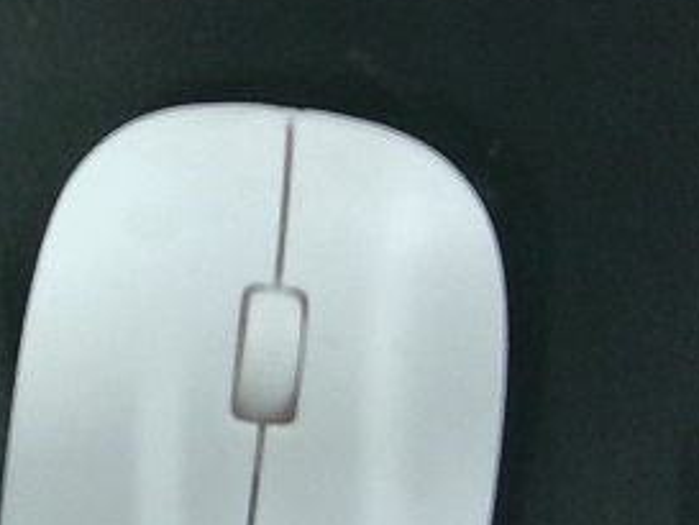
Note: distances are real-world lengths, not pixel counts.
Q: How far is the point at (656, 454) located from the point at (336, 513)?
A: Close to 5 centimetres.
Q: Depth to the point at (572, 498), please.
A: Its depth is about 17 centimetres.
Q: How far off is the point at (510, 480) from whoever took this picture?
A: Approximately 17 centimetres.
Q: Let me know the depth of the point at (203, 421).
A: Close to 14 centimetres.
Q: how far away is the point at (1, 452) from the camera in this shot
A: Estimated at 16 centimetres.
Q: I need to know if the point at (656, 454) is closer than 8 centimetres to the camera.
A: no
